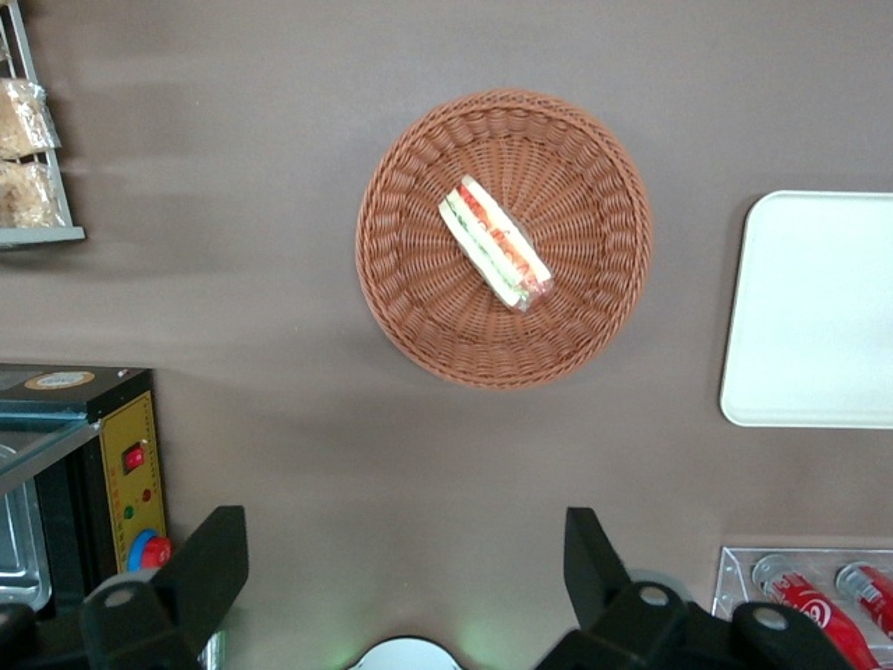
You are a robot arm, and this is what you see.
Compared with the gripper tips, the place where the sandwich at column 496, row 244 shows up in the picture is higher.
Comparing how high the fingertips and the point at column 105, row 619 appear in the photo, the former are higher.
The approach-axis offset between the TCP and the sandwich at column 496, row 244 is 34.8 cm.
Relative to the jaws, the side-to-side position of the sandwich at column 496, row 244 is 5.6 cm to the right.
